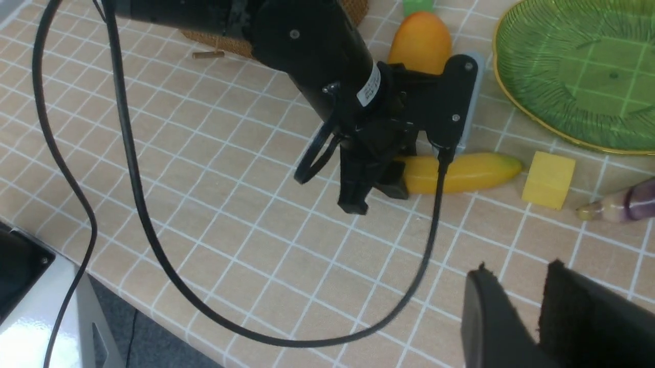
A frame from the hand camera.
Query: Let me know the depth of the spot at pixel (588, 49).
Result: about 51.8 cm
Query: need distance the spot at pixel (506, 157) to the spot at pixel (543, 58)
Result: about 15.4 cm
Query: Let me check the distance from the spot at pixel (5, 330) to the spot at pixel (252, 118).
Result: about 35.9 cm
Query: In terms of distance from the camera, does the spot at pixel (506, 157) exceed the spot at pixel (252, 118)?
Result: no
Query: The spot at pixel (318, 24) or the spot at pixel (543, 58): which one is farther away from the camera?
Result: the spot at pixel (543, 58)
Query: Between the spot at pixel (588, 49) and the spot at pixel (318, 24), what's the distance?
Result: about 38.2 cm
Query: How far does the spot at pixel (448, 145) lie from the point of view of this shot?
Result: about 36.1 cm
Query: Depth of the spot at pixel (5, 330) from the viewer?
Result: about 50.5 cm
